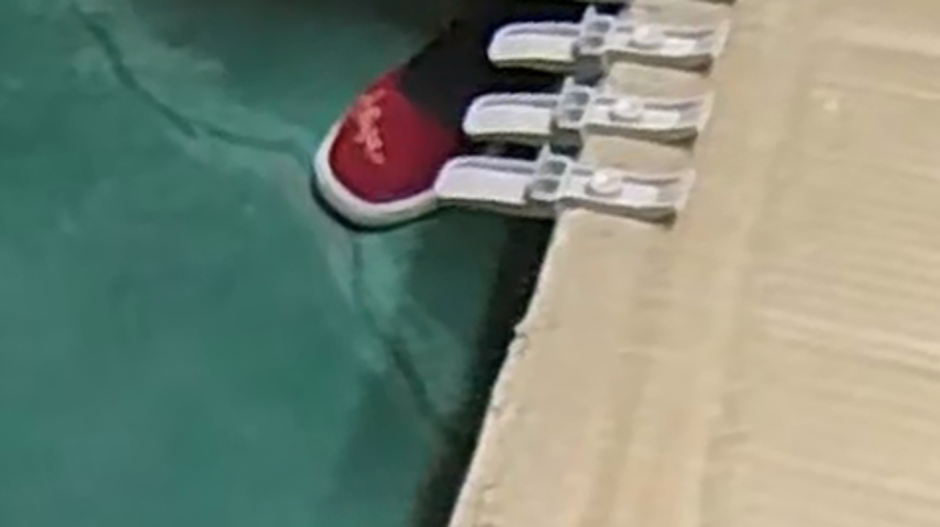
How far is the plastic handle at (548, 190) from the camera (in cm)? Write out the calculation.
Edge pixels: (443, 168), (687, 199)
Actual size ≈ 9.1 cm
Size in pixels = √((687 − 443)² + (199 − 168)²) = 246 px
Focal length ≈ 1520 px
Distance = focal length × actual size ÷ size in pixels = 1520 × 9.1 ÷ 246 = 56.2 cm
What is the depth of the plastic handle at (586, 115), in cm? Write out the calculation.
Edge pixels: (467, 112), (709, 114)
Actual size ≈ 9.3 cm
Size in pixels = √((709 − 467)² + (114 − 112)²) = 242 px
Distance = focal length × actual size ÷ size in pixels = 1520 × 9.3 ÷ 242 = 58.4 cm
